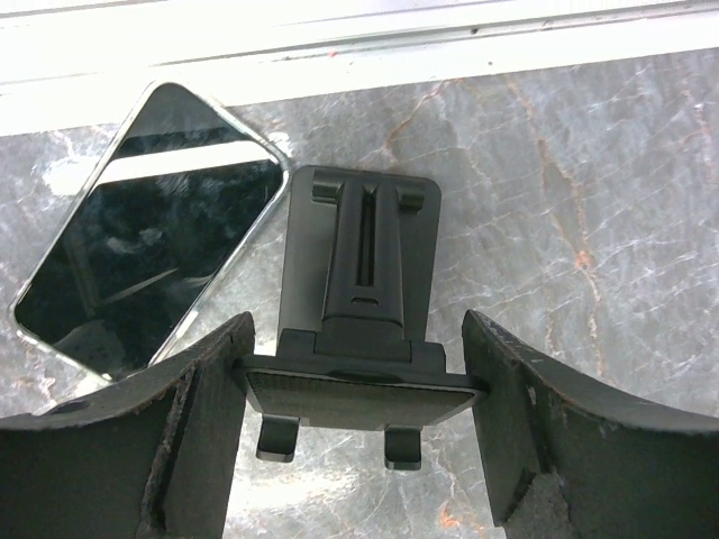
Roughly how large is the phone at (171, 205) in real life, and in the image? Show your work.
Physical span ≈ 14.8 cm
Edges: (69, 359), (232, 115)
Span in pixels = √((232 − 69)² + (359 − 115)²) = 293 px
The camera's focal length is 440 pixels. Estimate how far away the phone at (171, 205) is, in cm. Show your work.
Depth = focal length × physical span / span in pixels = 440 × 14.8 / 293 = 22.2 cm
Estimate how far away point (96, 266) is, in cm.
21.1
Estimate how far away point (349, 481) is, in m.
0.264
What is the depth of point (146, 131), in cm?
19.9
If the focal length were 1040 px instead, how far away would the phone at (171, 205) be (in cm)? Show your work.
Depth = focal length × physical span / span in pixels = 1040 × 14.8 / 293 = 52.5 cm
